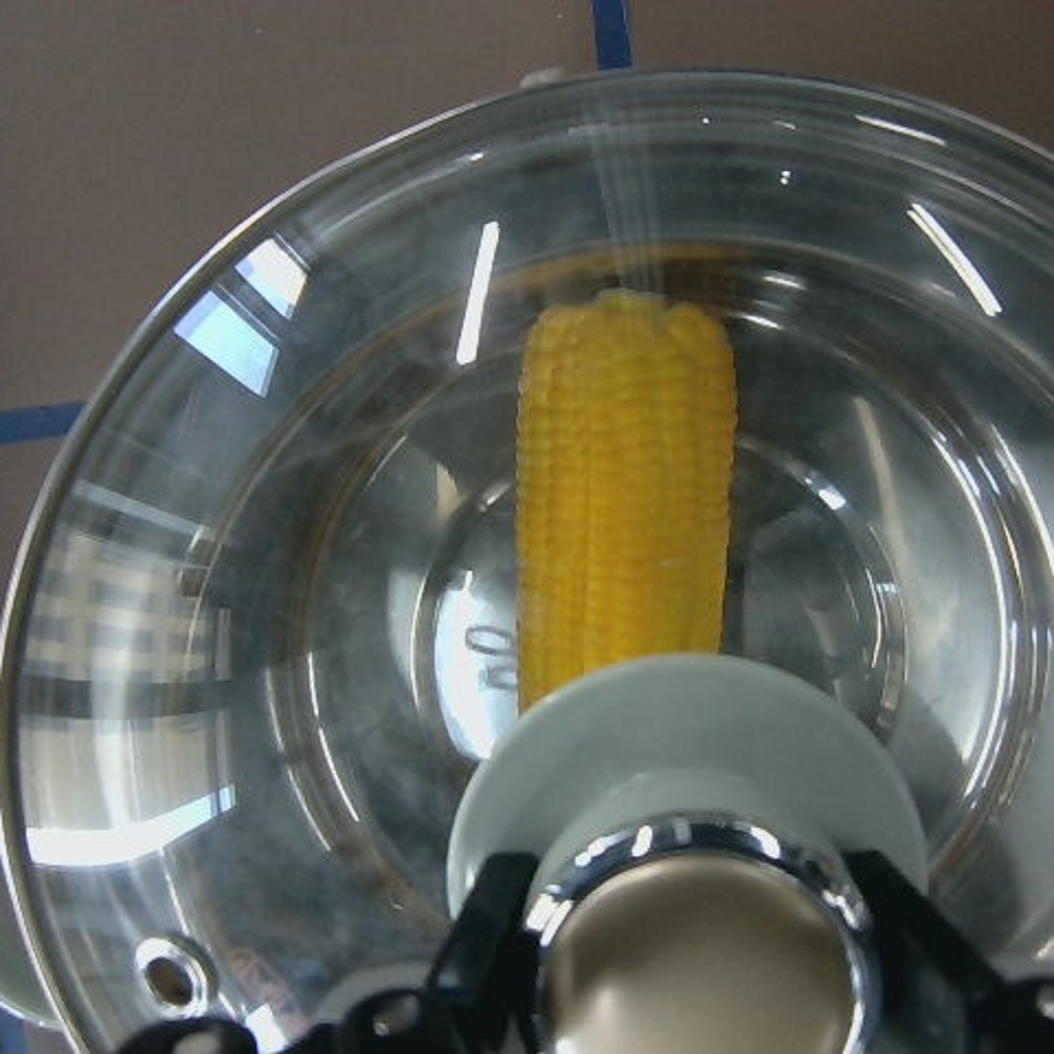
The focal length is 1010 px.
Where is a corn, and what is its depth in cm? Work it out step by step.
Location: (624, 506)
Edges: (517, 498), (730, 503)
Apparent size = √((730 - 517)² + (503 - 498)²) = 213 px
Real size ≈ 4.9 cm
Distance = focal length · real size / apparent size = 1010 · 4.9 / 213 = 23.2 cm
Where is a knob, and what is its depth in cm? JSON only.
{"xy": [694, 949], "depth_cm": 12.9}
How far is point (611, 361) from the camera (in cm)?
21.7
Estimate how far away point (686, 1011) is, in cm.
12.9
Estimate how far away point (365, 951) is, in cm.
24.2
